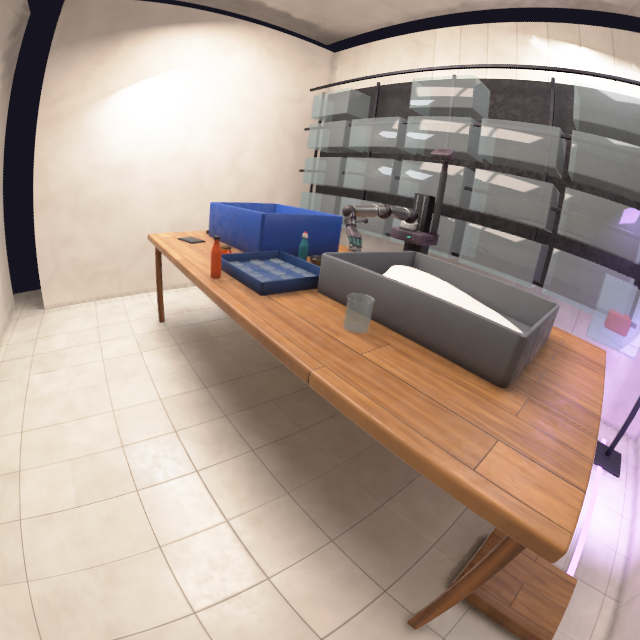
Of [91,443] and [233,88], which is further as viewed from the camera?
[233,88]

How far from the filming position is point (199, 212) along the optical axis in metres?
3.200

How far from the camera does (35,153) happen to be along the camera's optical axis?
1808 millimetres

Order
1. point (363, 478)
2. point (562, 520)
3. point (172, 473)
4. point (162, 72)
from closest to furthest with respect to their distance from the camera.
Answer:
1. point (562, 520)
2. point (172, 473)
3. point (363, 478)
4. point (162, 72)

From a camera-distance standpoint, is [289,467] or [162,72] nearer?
[289,467]

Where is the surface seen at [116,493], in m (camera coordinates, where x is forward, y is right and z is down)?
(1.034, -0.876, 0.747)

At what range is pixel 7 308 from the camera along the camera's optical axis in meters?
2.079

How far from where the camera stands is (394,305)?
1.041 m

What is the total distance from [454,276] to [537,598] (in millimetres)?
1550

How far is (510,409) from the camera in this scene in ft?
2.287

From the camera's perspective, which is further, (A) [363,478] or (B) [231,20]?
(B) [231,20]

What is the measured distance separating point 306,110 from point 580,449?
423.4 centimetres

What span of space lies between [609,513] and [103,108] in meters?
4.933

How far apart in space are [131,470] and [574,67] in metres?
3.996

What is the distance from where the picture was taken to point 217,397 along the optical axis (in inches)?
70.38

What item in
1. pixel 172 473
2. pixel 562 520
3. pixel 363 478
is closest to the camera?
pixel 562 520

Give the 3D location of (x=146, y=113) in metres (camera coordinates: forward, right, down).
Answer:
(2.363, -1.716, -2.043)

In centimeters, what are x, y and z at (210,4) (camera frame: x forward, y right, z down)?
(223.3, -126.9, -365.6)

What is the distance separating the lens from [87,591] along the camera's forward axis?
1.965 ft

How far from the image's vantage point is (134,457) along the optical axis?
4.083 ft

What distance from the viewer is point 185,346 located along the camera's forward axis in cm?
226.4

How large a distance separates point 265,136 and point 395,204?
175.1 cm

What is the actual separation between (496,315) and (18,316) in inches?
153.97
